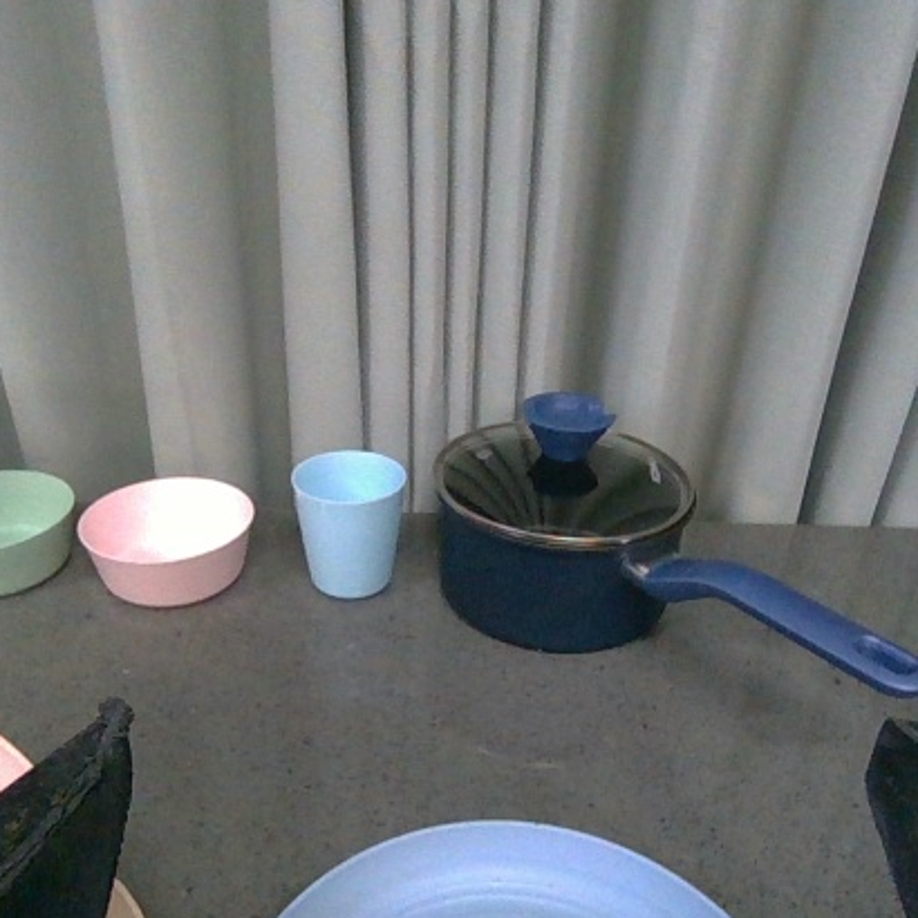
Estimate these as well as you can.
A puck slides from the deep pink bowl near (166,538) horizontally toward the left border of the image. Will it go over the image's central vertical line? no
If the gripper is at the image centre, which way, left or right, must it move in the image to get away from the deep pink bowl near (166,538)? right
